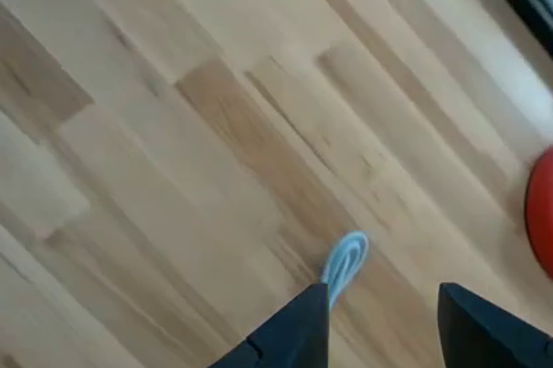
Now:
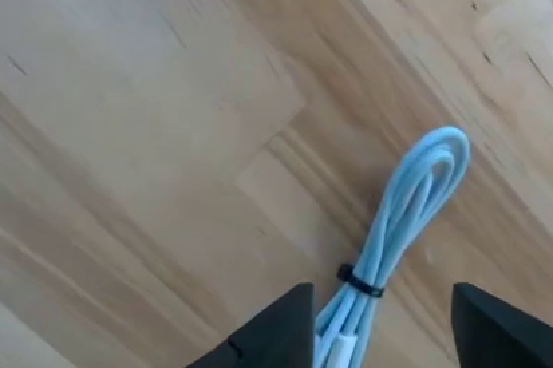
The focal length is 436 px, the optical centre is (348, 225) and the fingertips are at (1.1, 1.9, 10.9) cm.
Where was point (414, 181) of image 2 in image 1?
[341, 259]
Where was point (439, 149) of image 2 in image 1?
[352, 242]
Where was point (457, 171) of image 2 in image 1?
[362, 254]
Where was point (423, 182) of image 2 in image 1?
[345, 259]
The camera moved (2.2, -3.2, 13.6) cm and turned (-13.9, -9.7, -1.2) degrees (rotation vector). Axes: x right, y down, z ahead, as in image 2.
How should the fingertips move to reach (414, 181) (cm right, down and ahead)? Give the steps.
In image 1: (341, 259)
Lens distortion: small, but the parallax is too slight for a reliable depth
Depth by eye ≈ 13.9 cm
Right of the camera = (x − centre x) × depth ÷ focal length = (414 − 348) × 13.9 ÷ 436 = 2.1 cm
Down from the camera = (y − centre y) × depth ÷ focal length = (181 − 225) × 13.9 ÷ 436 = -1.4 cm
From the fingertips = (right, down, depth) − fingertips = (2.1, -1.4, 13.9) − (1.1, 1.9, 10.9) = (1.0, -3.3, 3.0) cm
Would closing now pinch that exact spot? no
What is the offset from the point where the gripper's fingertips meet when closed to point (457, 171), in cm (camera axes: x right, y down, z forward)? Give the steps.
In image 1: (362, 254)
Lens distortion: small, but the parallax is too slight for a reliable depth
Depth by eye ≈ 15.0 cm
Right of the camera = (x − centre x) × depth ÷ focal length = (457 − 348) × 15.0 ÷ 436 = 3.8 cm
Down from the camera = (y − centre y) × depth ÷ focal length = (171 − 225) × 15.0 ÷ 436 = -1.9 cm
From the fingertips = (right, down, depth) − fingertips = (3.8, -1.9, 15.0) − (1.1, 1.9, 10.9) = (2.7, -3.8, 4.1) cm
Would closing now pinch that exact spot? no
